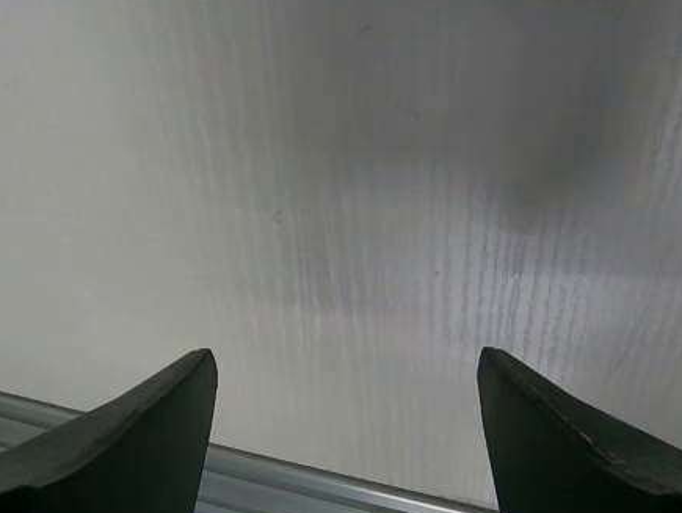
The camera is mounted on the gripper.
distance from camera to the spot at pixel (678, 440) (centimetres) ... 18.5
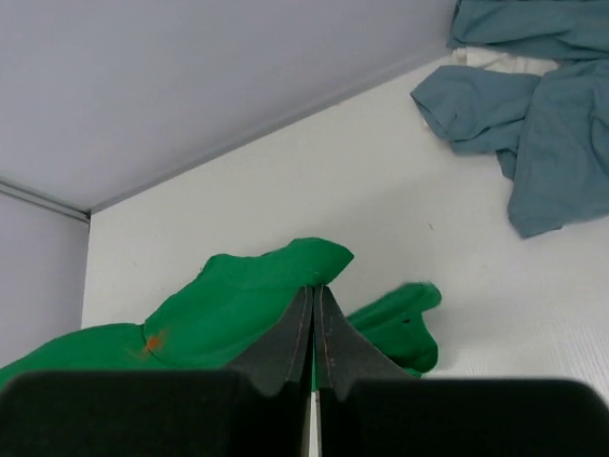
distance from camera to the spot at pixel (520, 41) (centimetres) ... 60.7
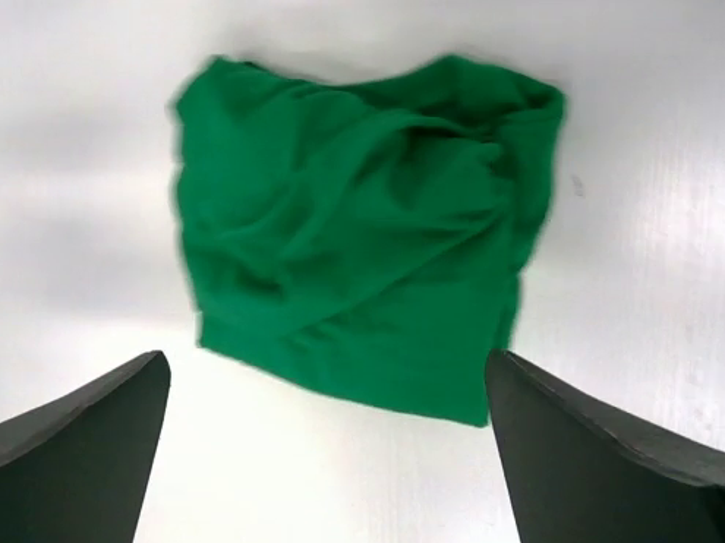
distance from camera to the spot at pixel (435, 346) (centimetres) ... 33.2
